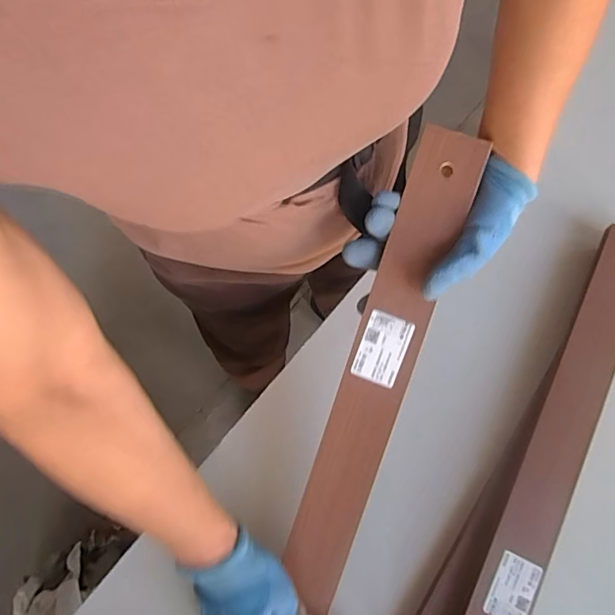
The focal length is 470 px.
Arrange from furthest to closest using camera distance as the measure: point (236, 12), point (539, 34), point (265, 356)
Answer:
1. point (265, 356)
2. point (539, 34)
3. point (236, 12)

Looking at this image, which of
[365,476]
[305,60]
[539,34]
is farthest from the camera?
[365,476]

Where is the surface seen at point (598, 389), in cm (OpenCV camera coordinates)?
(31.8, 9.0, 47.8)

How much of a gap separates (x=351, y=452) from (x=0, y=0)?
37.3 centimetres

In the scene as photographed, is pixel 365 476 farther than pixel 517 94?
Yes

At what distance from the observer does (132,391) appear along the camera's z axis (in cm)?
37.6

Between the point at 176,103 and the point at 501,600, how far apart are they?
19.42 inches

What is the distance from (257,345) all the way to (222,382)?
20.08 inches

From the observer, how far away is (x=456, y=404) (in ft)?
1.832

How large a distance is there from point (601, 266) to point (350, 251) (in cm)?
31.6

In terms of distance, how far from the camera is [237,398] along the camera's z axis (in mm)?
1320

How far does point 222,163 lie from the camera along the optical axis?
0.253m

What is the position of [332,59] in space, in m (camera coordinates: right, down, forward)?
(0.014, -0.121, 0.237)

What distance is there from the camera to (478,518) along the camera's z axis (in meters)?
0.473

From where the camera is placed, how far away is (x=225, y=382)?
132.0 cm

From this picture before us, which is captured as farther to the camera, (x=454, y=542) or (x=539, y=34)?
(x=454, y=542)

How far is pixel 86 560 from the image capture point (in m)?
1.154

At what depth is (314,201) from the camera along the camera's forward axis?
16.66 inches

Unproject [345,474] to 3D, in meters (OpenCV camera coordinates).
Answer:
(0.037, 0.155, 0.430)

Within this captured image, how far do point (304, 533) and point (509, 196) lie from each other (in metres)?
0.358

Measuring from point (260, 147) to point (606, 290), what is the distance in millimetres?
436

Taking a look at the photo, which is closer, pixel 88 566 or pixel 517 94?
pixel 517 94

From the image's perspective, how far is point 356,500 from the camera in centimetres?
43.1
